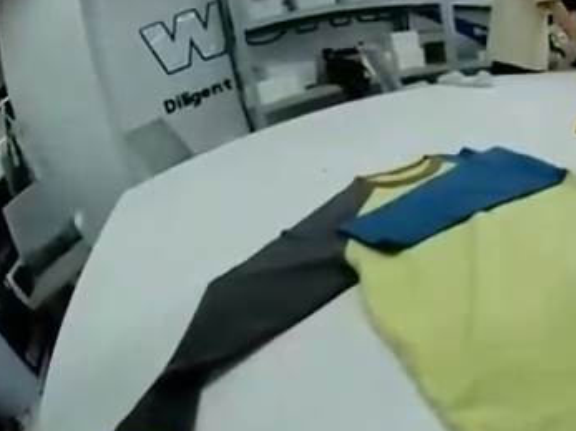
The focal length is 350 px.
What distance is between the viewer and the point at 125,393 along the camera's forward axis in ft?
0.91

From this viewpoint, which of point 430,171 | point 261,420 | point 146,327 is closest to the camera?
point 261,420

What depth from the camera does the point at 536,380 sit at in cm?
15.7

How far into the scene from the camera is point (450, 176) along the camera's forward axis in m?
0.43

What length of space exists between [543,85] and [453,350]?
127.7cm

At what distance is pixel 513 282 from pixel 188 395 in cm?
28.1

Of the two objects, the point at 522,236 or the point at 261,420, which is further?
the point at 522,236

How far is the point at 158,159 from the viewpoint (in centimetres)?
193.8

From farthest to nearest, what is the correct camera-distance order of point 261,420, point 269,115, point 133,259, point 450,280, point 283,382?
point 269,115, point 133,259, point 450,280, point 283,382, point 261,420

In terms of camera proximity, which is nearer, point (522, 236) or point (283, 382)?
point (283, 382)

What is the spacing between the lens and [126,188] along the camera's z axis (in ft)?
7.50

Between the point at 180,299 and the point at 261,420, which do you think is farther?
the point at 180,299

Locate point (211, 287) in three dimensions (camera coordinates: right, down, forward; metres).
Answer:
(-0.084, 0.073, 0.369)

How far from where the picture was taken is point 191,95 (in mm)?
2532

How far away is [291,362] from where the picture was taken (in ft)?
0.81

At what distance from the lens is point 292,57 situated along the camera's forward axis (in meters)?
2.65

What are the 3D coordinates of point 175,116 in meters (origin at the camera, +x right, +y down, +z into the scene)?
(-0.891, -0.768, 2.544)

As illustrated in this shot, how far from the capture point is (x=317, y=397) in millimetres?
212

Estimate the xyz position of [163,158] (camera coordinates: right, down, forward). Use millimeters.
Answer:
(-743, -354, 1976)

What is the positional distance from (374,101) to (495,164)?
0.72 metres

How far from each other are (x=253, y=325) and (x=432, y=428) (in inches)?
6.89

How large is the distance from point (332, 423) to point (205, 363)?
0.420 ft

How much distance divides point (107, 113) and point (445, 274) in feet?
8.33
